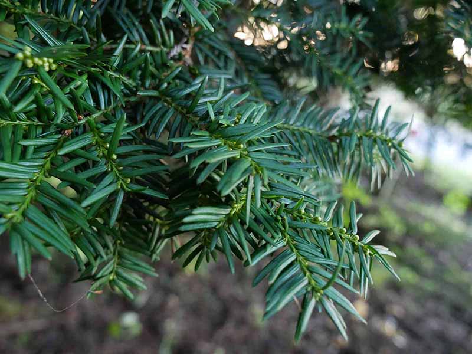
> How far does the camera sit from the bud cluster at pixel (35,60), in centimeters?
Around 19.2cm.
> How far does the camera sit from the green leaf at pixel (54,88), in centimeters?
Around 19.8cm.
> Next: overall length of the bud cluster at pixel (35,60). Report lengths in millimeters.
Around 17mm.
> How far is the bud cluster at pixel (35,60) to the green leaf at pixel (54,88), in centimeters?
Around 1.3cm.
